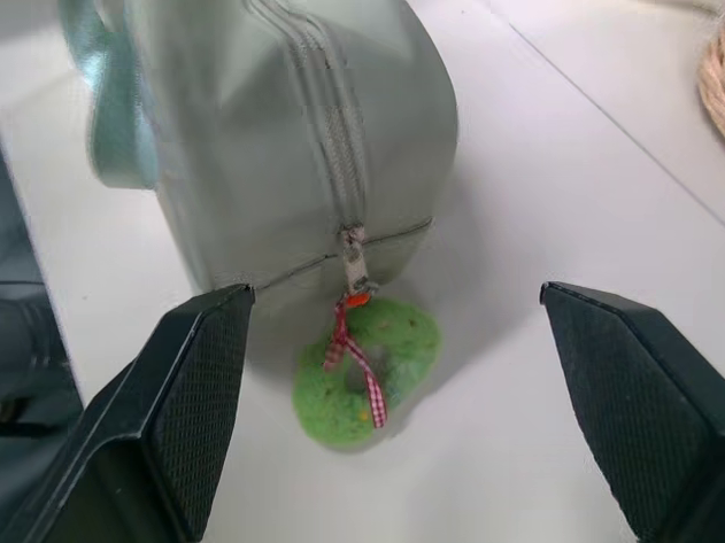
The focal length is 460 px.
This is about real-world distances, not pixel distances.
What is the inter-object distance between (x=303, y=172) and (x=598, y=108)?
0.974 feet

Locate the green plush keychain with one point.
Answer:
[364,370]

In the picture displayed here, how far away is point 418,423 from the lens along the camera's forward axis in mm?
208

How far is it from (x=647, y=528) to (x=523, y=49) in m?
0.387

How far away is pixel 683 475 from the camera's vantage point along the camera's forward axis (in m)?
0.061

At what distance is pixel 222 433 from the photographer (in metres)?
0.079

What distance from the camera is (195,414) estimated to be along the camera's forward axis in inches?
2.68

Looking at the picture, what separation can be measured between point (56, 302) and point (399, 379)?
0.623 feet

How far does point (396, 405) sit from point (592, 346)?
0.140m

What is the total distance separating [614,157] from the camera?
1.052 ft

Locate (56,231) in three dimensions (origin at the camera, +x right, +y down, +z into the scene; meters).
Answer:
(-0.182, -0.024, 0.265)

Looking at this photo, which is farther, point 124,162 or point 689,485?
point 124,162

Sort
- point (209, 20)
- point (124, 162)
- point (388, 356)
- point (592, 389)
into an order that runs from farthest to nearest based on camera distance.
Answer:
1. point (388, 356)
2. point (124, 162)
3. point (209, 20)
4. point (592, 389)

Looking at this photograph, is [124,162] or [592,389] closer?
[592,389]

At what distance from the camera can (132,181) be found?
177mm

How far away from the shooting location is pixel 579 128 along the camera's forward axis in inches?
13.07

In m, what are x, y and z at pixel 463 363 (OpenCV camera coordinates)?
(0.049, 0.045, 0.222)

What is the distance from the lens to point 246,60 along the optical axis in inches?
5.05
